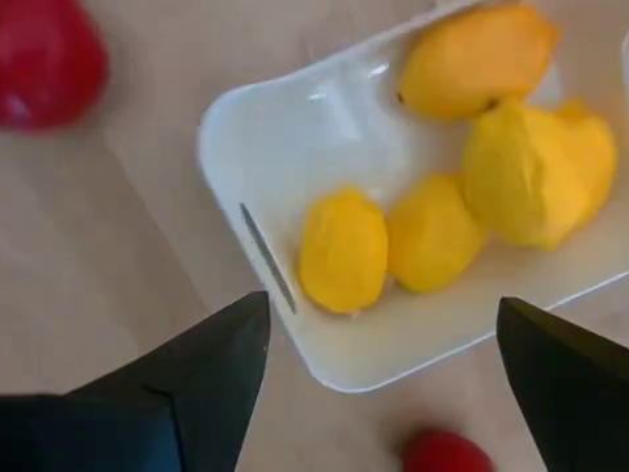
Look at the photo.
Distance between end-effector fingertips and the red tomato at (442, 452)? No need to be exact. ~21 centimetres
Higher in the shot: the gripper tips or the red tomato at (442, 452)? the gripper tips
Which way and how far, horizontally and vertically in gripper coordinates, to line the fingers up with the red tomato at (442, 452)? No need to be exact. right by 5 centimetres and down by 17 centimetres
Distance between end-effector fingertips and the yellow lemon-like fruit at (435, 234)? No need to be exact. ~10 centimetres
